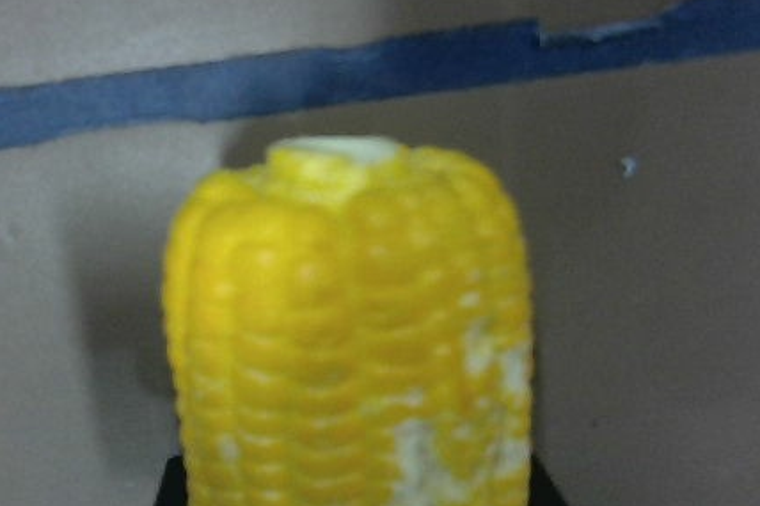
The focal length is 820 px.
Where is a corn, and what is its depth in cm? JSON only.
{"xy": [345, 295], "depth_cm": 9.6}
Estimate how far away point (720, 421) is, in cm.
15.4
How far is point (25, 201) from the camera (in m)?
0.143
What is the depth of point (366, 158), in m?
0.108
